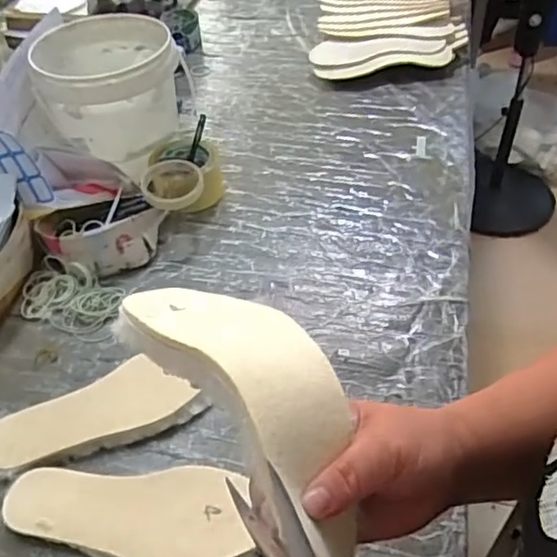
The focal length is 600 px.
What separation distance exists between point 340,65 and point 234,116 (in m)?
0.22

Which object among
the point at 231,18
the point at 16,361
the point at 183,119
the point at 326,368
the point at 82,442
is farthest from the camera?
the point at 231,18

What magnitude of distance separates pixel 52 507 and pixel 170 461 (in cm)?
11.6

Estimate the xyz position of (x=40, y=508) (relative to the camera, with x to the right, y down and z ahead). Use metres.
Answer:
(-0.220, 0.212, 0.552)

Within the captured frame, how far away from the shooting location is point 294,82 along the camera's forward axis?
44.83 inches

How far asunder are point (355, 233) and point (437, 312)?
6.73 inches

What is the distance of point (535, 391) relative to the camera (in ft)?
1.21

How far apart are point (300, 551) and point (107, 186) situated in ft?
2.33

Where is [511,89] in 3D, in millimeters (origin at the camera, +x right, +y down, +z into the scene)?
(737, -602, 1900)

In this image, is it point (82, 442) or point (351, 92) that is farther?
point (351, 92)

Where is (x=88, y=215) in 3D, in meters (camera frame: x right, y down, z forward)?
(-0.258, -0.086, 0.797)

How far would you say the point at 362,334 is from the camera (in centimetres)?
70.6

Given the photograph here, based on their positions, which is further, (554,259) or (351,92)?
(554,259)

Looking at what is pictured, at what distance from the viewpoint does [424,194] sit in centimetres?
87.7

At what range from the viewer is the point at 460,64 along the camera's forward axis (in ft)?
3.66

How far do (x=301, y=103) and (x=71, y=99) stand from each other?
444 mm

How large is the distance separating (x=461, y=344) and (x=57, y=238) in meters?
0.51

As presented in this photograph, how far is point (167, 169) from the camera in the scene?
0.84 m

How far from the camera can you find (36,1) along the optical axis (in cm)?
138.0

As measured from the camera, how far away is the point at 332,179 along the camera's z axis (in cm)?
92.2

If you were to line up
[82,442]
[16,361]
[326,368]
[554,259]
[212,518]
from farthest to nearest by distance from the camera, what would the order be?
[554,259] > [16,361] > [82,442] > [212,518] > [326,368]

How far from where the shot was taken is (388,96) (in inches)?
42.42

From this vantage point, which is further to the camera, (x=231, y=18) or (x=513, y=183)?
(x=513, y=183)
